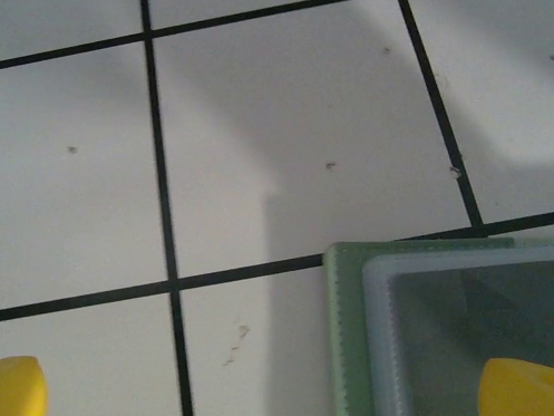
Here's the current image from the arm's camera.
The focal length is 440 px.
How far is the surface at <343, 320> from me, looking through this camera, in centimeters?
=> 13.1
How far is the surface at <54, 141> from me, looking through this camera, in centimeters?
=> 16.0
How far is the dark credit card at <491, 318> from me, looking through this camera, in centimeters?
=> 12.4
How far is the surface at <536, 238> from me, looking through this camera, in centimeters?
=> 14.2
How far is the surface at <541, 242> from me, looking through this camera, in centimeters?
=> 14.2
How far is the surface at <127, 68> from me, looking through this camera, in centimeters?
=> 16.9
